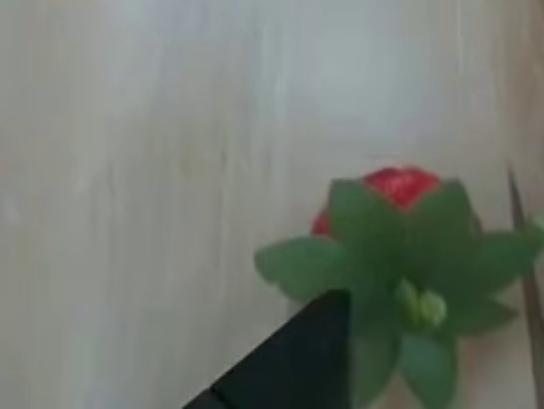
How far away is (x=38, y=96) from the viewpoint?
185 millimetres

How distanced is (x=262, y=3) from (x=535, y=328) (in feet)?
0.33

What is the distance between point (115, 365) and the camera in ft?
0.49

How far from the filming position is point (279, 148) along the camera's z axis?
0.16 metres

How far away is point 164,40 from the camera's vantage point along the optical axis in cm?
18.3

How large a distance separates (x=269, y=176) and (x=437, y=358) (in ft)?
0.18

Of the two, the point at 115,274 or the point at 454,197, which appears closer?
the point at 454,197

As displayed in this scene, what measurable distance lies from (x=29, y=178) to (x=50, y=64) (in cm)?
3.1

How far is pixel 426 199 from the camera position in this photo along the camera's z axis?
0.12 m

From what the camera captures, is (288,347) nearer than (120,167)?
Yes

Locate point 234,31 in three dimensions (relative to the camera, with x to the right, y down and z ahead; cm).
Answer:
(-0.8, -4.0, 17.9)

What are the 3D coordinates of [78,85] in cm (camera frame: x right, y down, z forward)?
(-4.3, -2.7, 18.4)

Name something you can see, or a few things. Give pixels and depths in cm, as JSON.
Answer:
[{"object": "pale wood table", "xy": [8, 127], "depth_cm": 18.3}]

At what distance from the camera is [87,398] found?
0.482 feet

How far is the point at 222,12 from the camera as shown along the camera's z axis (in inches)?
7.20

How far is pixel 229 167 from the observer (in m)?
0.16

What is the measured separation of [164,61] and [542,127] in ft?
0.28

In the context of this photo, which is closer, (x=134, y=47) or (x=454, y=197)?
(x=454, y=197)
